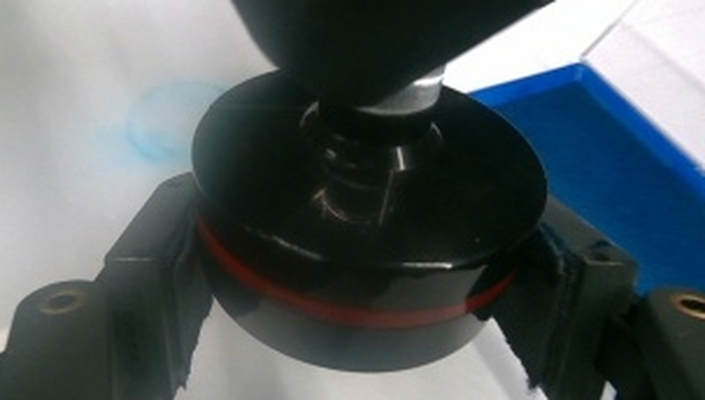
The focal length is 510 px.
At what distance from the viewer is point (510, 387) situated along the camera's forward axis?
0.15 m

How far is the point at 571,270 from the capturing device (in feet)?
0.25

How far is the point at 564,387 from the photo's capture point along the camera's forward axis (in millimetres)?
79

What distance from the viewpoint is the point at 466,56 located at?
245 millimetres

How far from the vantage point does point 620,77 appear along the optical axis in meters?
0.26

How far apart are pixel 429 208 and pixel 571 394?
0.117ft

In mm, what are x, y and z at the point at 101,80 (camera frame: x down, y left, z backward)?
(-48, 100, -192)

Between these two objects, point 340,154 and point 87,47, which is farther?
point 87,47

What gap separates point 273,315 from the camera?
7.5cm

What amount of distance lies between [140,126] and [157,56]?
1.59 inches

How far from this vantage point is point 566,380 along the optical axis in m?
0.08

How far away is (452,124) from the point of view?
91 millimetres

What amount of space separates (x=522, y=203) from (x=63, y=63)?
19.0 centimetres

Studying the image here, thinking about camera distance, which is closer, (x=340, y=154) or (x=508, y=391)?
(x=340, y=154)

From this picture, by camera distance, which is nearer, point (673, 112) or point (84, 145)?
point (84, 145)

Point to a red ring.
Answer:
(371,319)

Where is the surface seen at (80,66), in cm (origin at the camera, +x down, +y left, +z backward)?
(-5.4, 11.0, -19.4)

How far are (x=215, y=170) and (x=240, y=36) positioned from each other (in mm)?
165
